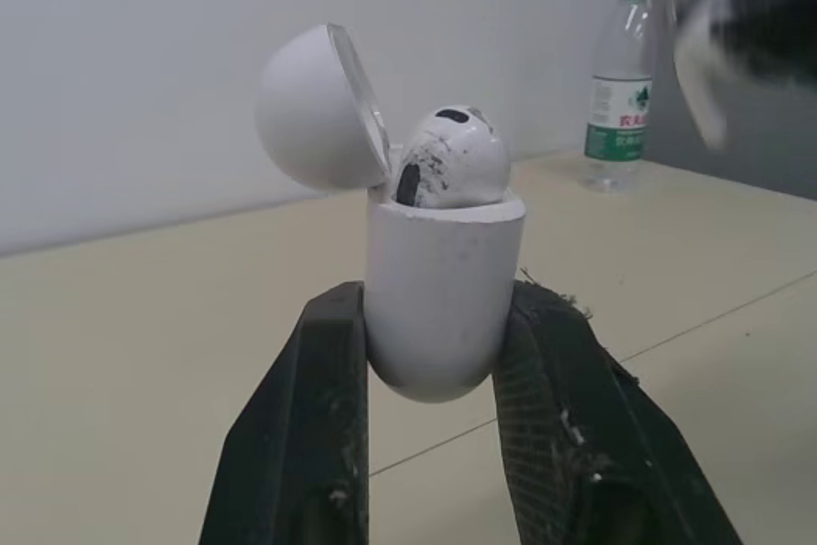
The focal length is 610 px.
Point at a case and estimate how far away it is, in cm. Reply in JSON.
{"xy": [439, 288], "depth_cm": 7.7}
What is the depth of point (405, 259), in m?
0.077
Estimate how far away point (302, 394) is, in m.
0.068
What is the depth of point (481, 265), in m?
0.077
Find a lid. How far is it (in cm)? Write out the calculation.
Location: (319, 108)
Edge pixels: (292, 41), (341, 189)
Apparent size = sqrt((341 - 292)^2 + (189 - 41)^2) = 156 px
Physical size ≈ 1.9 cm
Depth = focal length * physical size / apparent size = 610 * 1.9 / 156 = 7.4 cm
